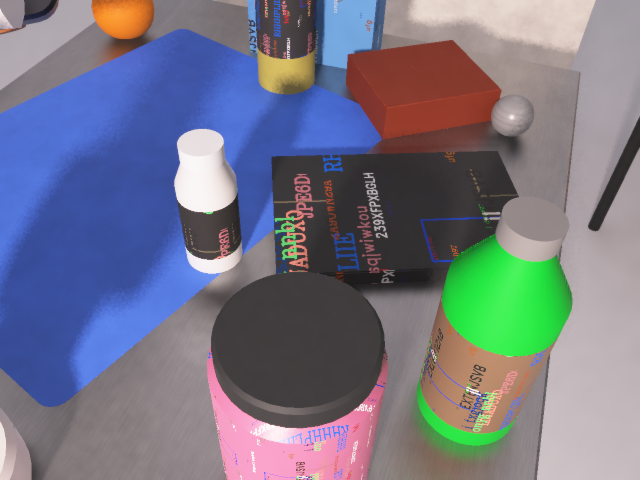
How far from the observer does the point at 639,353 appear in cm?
128.1

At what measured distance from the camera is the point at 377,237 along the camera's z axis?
473 millimetres

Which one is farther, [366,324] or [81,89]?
[81,89]

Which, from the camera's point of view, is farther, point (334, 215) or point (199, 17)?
point (199, 17)

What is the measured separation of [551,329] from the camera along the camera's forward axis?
0.964 feet

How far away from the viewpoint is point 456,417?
1.160 ft

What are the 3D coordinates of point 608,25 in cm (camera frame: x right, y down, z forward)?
(110.8, -82.4, 235.5)

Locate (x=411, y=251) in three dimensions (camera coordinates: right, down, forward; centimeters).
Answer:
(6.9, 0.9, 46.4)

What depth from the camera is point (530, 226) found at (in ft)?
0.90

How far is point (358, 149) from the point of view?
574 mm

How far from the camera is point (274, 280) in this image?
0.29 m

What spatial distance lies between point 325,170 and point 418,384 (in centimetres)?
21.4

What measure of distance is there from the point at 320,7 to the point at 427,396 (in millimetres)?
434

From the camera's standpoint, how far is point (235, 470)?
30.3cm

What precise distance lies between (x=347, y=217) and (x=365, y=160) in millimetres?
76

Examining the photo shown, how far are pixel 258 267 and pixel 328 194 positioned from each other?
90 millimetres

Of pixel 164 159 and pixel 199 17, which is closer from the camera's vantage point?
pixel 164 159
